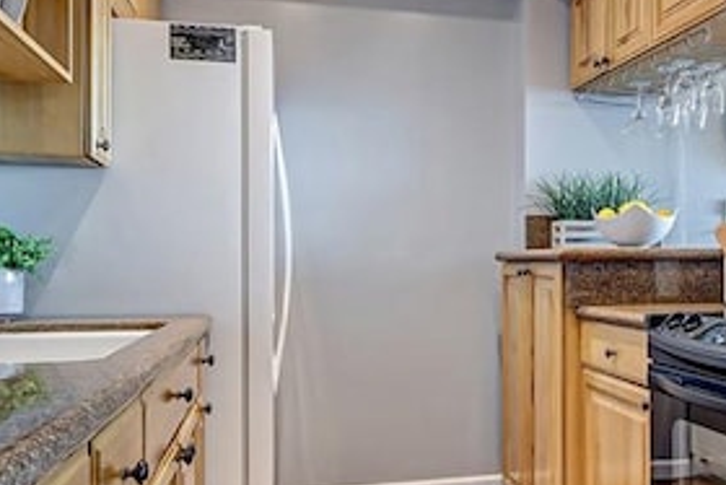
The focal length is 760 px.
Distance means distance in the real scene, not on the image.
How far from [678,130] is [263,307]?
2066mm

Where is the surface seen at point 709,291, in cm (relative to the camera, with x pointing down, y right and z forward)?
(18, 129, 266)

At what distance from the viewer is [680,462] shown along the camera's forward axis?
1841 mm

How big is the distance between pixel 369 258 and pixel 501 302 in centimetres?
63

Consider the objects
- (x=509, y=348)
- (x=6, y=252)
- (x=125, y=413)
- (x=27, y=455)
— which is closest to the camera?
(x=27, y=455)

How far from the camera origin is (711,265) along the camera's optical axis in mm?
2653

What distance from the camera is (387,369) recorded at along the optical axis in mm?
3453

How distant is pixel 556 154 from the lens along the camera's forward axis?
3351 mm

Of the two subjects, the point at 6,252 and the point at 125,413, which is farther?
the point at 6,252

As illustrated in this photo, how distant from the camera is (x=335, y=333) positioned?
3.44 meters

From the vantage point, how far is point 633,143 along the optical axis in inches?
132

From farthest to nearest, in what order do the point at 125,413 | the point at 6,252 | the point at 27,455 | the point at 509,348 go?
the point at 509,348, the point at 6,252, the point at 125,413, the point at 27,455

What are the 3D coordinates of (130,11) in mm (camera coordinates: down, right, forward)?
(-769, -746, 2756)

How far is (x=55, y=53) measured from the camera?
2189 millimetres

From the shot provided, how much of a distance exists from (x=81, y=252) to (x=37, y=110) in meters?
0.43

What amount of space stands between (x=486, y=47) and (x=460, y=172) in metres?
0.60

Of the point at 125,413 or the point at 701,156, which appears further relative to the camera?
the point at 701,156

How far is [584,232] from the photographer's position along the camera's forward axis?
9.99 feet

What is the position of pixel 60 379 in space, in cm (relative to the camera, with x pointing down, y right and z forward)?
(18, -38, 108)

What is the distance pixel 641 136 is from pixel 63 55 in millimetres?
2356

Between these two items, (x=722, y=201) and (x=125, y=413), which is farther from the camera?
(x=722, y=201)

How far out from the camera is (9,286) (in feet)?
7.21

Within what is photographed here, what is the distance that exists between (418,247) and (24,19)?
182 cm
